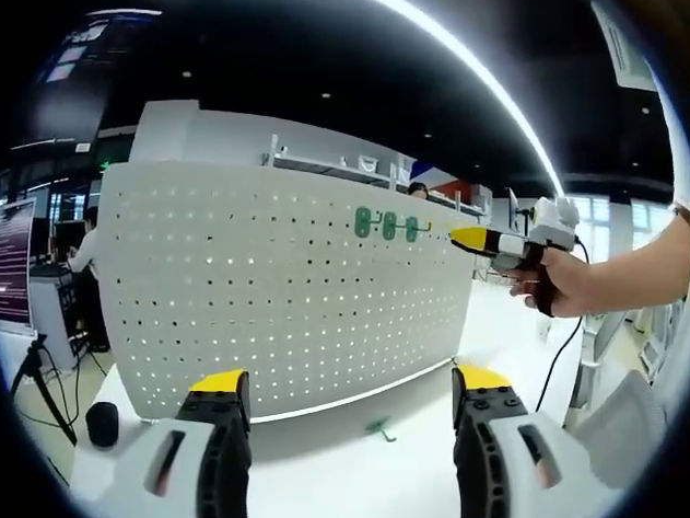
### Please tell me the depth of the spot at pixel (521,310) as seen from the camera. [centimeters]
It's roughly 95.6 cm from the lens.

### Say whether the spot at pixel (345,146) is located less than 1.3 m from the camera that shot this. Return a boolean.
False

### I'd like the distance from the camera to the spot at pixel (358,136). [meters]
3.093 m or so.

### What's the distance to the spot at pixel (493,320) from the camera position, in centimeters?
82.6 cm from the camera.

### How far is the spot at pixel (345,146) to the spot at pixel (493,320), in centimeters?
roughly 296.9 cm

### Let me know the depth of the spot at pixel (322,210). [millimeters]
Depth: 302 mm.

